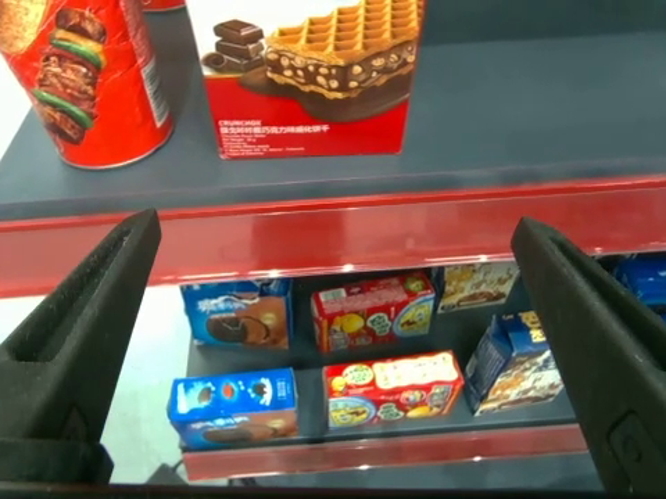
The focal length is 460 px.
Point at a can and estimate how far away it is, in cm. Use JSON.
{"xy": [72, 43], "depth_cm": 20.4}
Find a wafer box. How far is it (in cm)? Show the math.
Position in the image: (307, 61)
Endpoints: (204, 79), (411, 79)
Apparent size = 411 - 204 = 207 px
Physical size ~ 9.7 cm
Distance = focal length * physical size / apparent size = 460 * 9.7 / 207 = 21.6 cm
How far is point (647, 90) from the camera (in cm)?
27.3
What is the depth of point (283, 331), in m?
0.605
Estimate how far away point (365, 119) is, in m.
0.229
